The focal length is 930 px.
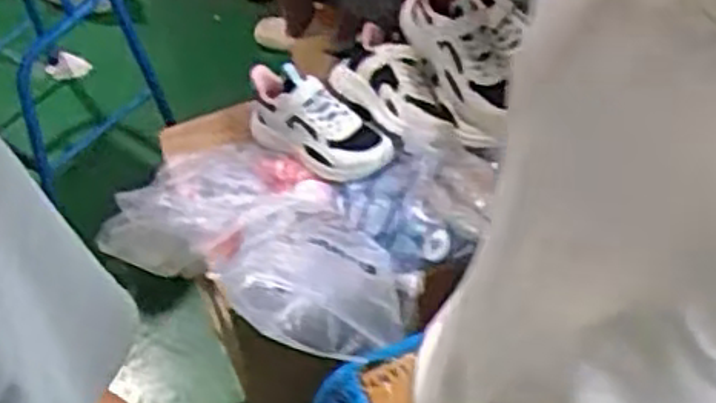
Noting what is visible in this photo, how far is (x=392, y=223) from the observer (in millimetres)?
1300

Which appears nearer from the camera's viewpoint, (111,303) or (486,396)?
(111,303)

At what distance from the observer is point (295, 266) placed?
1144 millimetres

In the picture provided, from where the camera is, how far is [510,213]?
0.63 meters

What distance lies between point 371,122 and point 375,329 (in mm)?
368

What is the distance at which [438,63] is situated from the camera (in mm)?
1389

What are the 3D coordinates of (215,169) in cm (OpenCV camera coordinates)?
(-21.2, -4.7, 139.8)

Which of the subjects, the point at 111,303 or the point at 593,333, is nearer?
the point at 111,303

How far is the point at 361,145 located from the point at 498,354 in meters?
0.73

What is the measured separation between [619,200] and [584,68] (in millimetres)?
84

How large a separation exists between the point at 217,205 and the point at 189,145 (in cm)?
18.5

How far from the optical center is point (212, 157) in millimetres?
1437

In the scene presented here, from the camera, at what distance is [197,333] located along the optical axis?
5.072 feet

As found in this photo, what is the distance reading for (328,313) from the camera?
3.675ft

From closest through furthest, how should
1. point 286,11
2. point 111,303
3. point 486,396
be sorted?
point 111,303
point 486,396
point 286,11

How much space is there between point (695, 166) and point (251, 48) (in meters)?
1.80

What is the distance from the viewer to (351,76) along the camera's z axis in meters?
1.49

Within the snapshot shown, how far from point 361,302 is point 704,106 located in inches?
28.64

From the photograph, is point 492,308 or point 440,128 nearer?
point 492,308

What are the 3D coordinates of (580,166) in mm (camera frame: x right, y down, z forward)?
(136, -21, 570)

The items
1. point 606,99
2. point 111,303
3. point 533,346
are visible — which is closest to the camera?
point 111,303

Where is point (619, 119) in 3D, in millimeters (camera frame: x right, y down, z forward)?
(148, -47, 530)

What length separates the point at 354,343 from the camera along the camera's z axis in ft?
3.73
